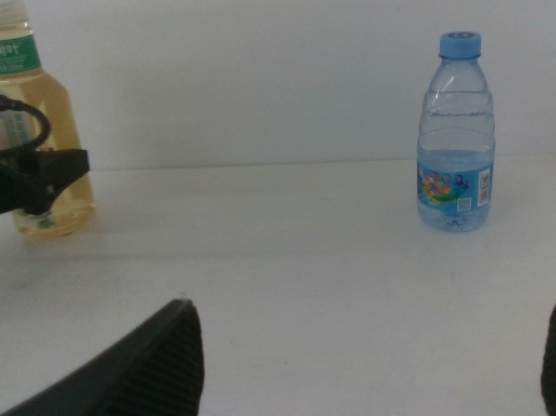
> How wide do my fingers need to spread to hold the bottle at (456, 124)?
roughly 6.2 centimetres
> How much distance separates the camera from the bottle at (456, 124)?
roughly 46.1 centimetres
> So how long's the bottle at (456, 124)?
roughly 16.9 centimetres
